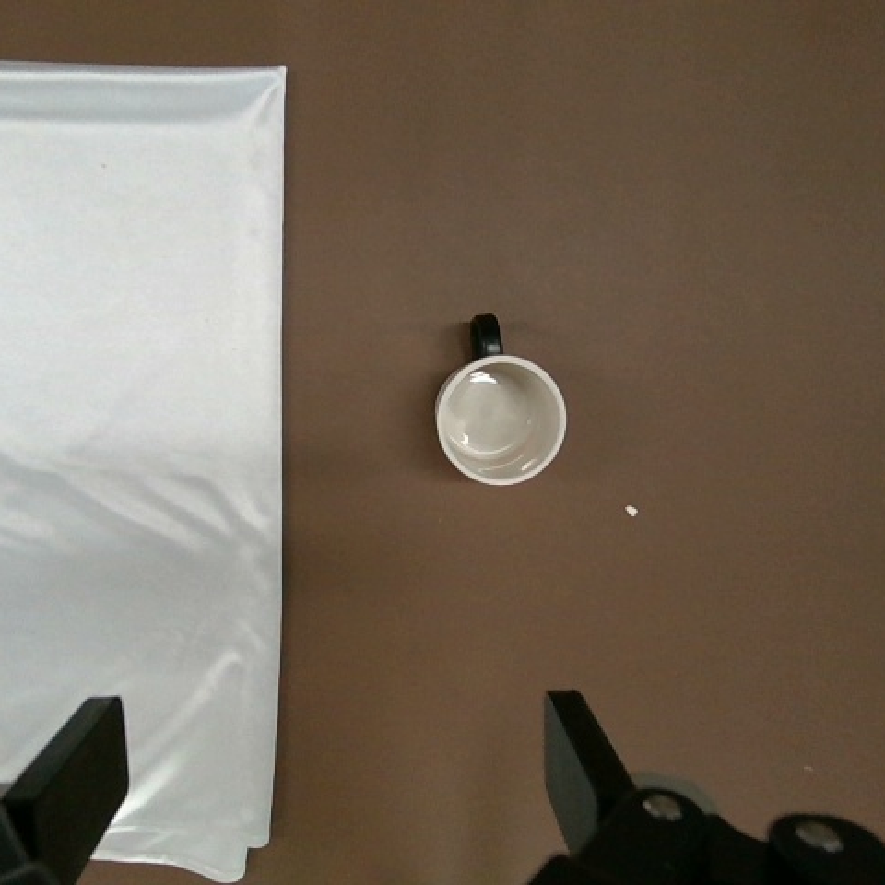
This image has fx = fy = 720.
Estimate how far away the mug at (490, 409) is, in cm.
59.0
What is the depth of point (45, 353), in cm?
60.1
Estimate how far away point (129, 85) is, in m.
0.570
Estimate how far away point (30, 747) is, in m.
0.649
